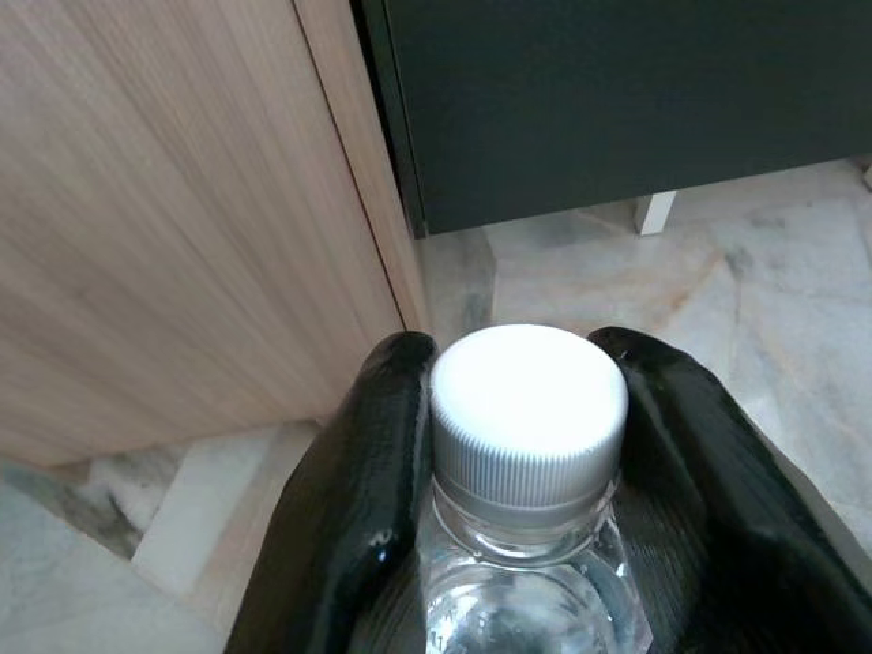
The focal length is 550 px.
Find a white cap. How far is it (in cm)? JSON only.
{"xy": [527, 401], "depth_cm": 7.3}
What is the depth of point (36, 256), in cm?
36.6
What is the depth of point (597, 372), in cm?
7.8
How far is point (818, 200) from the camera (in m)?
0.90
